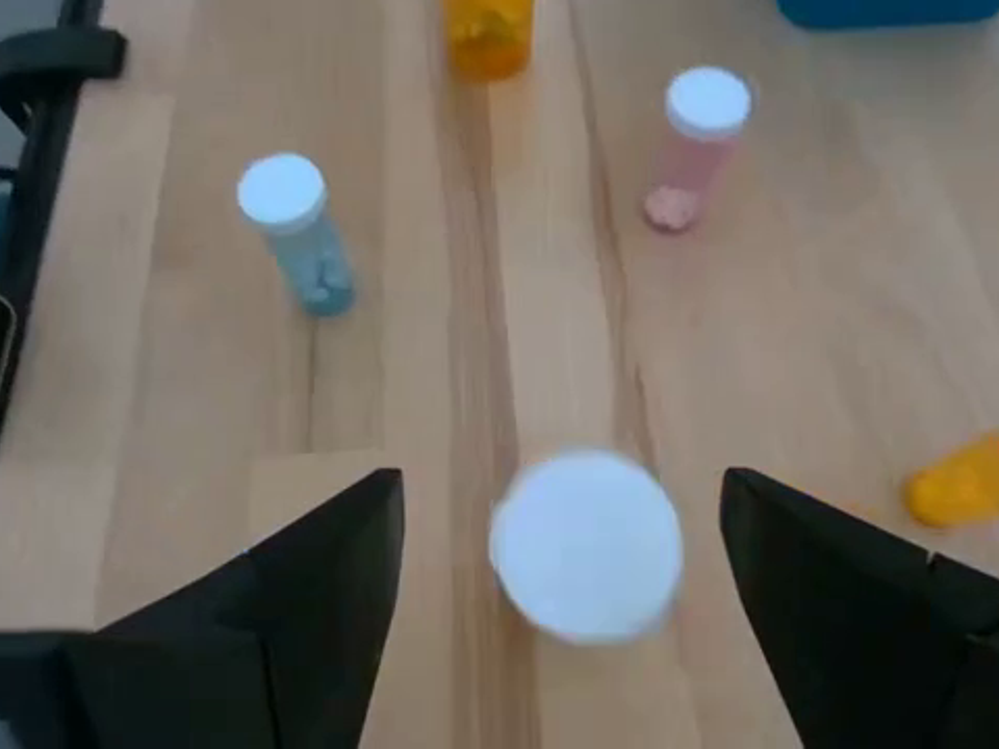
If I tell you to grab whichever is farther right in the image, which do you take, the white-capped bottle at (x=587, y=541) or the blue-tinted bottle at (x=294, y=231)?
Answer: the white-capped bottle
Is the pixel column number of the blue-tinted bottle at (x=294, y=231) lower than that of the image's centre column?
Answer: yes
